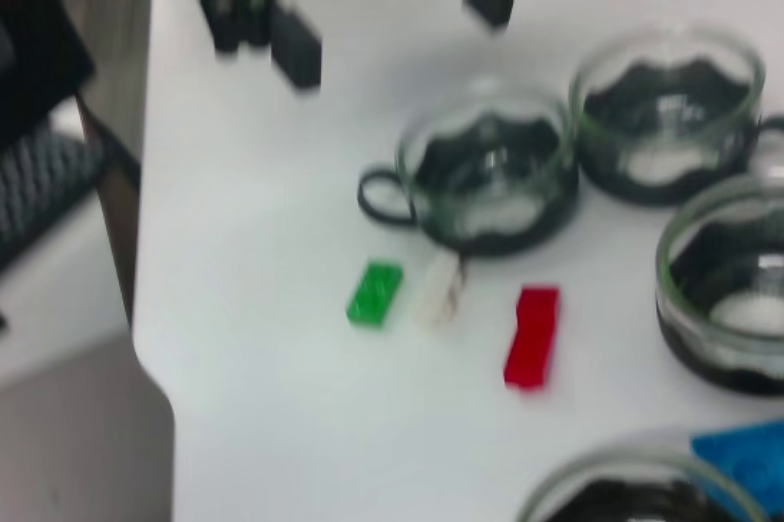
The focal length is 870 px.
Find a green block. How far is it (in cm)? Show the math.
Pixel: (379, 286)
Edges: (358, 287), (391, 302)
Span in pixels = sqrt((391 - 358)^2 + (302 - 287)^2) = 36 px
True span ≈ 1.8 cm
Depth = focal length * true span / span in pixels = 870 * 1.8 / 36 = 43.5 cm
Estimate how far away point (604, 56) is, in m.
0.394
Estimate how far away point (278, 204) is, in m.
0.459
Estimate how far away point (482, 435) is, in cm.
34.6
